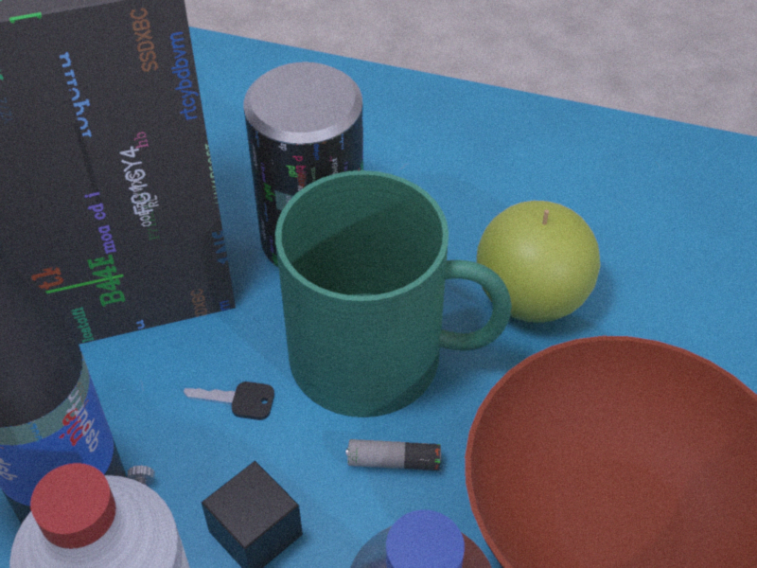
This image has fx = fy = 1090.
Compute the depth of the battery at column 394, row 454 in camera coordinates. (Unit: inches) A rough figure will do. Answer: Around 23 inches.
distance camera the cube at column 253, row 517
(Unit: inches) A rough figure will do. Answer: Around 21 inches.
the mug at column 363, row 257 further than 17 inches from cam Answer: Yes.
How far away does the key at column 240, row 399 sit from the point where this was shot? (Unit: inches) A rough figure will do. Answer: Around 24 inches.
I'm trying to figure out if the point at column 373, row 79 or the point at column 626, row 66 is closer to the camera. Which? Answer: The point at column 373, row 79.
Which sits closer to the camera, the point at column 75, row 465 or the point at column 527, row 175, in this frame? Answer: The point at column 75, row 465.
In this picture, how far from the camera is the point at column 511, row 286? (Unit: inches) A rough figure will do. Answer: Around 24 inches.
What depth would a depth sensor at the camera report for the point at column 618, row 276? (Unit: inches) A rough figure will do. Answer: Around 27 inches.
